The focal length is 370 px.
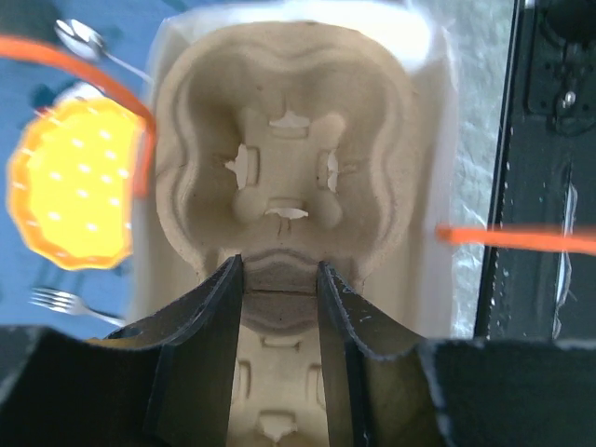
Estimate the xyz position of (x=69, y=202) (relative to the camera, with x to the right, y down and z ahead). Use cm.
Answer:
(-26.7, -2.7, 42.4)

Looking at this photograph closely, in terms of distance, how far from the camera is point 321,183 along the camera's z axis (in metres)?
0.18

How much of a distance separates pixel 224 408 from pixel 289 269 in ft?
0.19

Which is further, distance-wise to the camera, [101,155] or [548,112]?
[101,155]

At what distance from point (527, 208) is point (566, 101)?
0.12 metres

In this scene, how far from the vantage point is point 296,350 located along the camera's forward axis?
174 mm

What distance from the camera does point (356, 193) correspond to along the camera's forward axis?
0.16 meters

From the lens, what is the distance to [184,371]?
0.232 ft

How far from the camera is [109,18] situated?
0.44m

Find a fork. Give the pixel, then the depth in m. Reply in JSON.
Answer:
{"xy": [70, 300], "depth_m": 0.423}

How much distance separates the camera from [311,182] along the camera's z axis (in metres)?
0.18

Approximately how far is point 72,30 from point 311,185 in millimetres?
418

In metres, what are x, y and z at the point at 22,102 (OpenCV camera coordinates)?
(-0.338, -0.152, 0.445)

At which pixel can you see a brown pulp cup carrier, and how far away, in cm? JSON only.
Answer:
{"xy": [289, 120], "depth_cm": 17.4}

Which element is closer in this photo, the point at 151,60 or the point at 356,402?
the point at 356,402

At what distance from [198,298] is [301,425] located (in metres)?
0.12

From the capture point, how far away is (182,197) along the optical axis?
145 millimetres

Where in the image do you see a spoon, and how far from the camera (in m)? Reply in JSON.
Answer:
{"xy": [84, 39], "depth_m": 0.424}

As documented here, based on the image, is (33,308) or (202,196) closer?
(202,196)

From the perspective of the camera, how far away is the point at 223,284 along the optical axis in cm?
11.3
